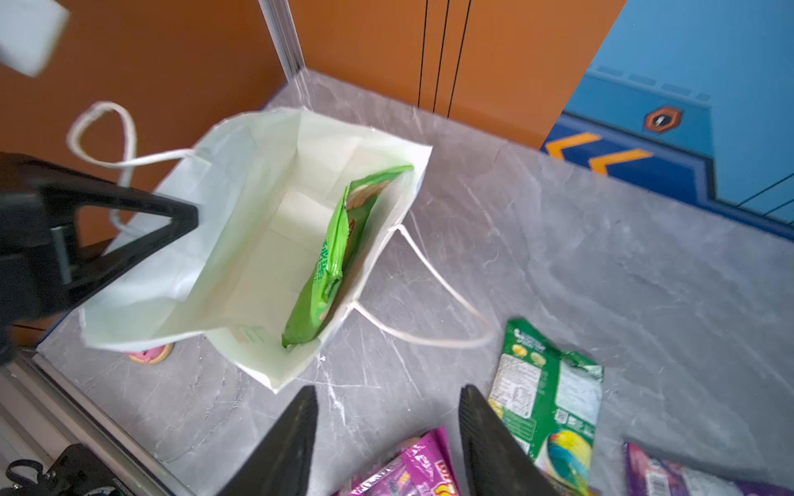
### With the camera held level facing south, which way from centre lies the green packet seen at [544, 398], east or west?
West.

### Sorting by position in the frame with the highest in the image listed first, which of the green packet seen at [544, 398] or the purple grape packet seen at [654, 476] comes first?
The green packet.

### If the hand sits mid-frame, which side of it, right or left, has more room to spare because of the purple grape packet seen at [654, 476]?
Left.

